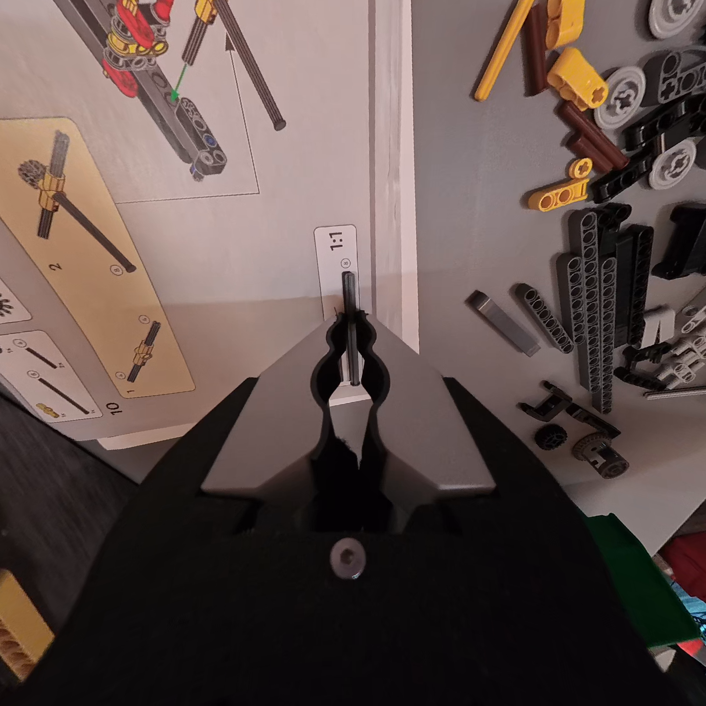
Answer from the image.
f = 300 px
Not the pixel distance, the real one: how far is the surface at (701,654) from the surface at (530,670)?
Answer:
308.1 centimetres
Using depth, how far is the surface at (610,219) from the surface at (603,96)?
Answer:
4.9 centimetres
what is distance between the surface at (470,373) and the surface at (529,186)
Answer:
10.0 centimetres
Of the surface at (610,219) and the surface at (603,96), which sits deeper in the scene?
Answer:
the surface at (610,219)
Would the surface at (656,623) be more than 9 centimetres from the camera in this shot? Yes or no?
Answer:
yes
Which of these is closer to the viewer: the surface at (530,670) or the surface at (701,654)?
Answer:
the surface at (530,670)
